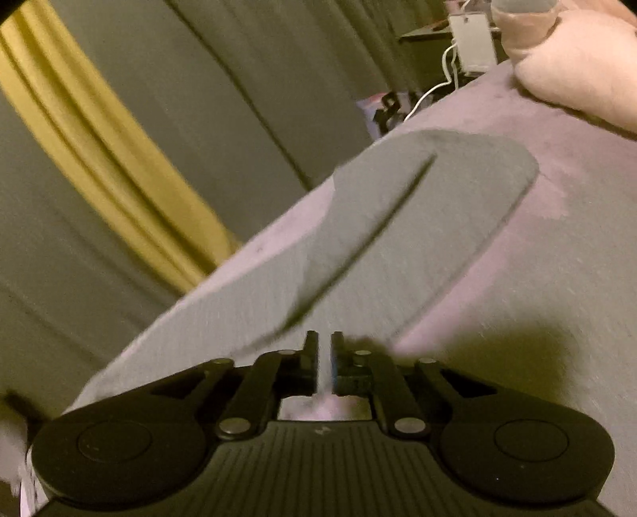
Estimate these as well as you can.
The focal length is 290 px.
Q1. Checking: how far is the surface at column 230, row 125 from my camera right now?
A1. 91.1cm

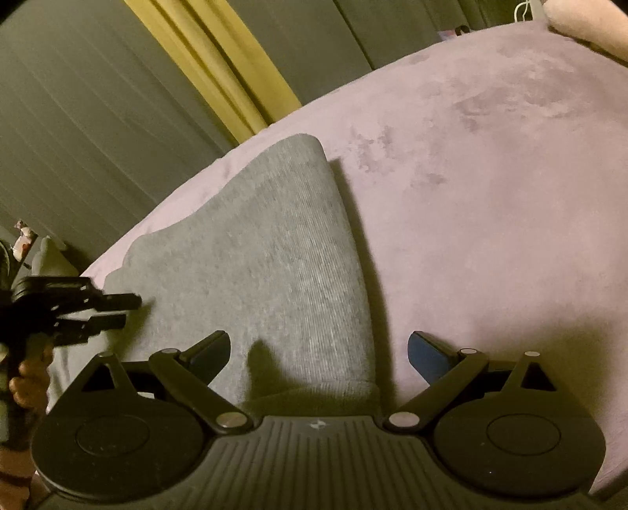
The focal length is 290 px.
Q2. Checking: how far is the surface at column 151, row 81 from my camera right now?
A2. 94.7cm

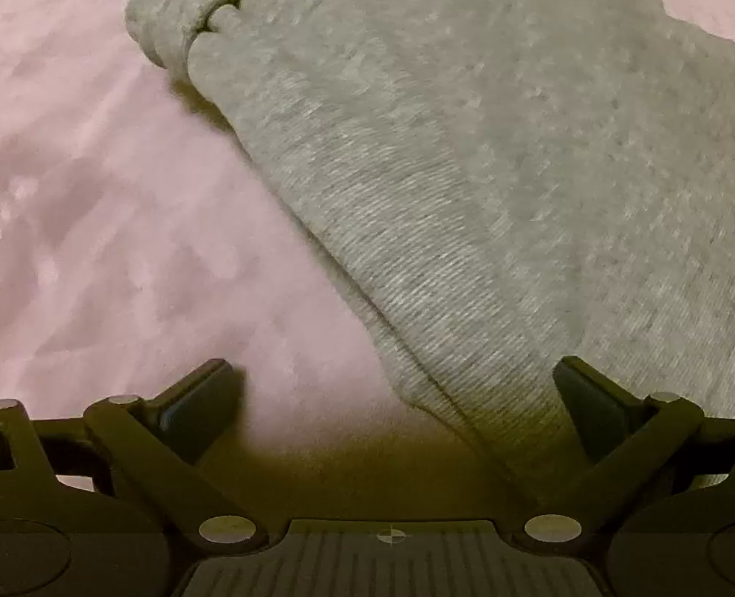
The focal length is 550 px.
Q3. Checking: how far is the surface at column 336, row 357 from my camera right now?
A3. 16.8cm

